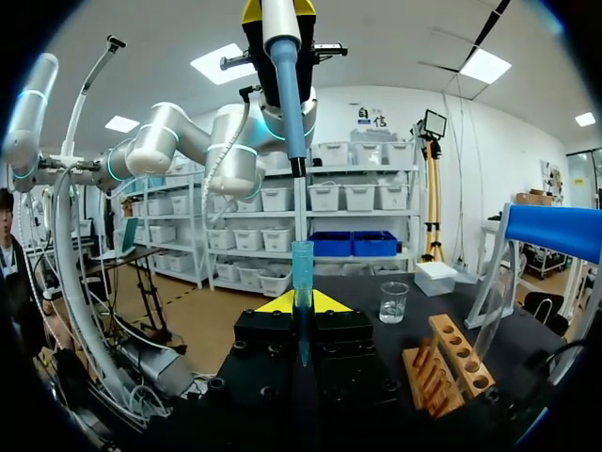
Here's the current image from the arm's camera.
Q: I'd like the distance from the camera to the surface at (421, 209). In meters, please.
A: ~1.63 metres.
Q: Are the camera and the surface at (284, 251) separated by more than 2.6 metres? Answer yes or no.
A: No.
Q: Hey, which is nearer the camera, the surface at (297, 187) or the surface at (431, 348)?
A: The surface at (431, 348).
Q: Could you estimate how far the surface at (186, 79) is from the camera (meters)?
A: ~1.68 metres.
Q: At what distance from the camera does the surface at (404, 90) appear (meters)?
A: ~2.03 metres.
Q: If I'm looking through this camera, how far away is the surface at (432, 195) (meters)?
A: ~1.49 metres.
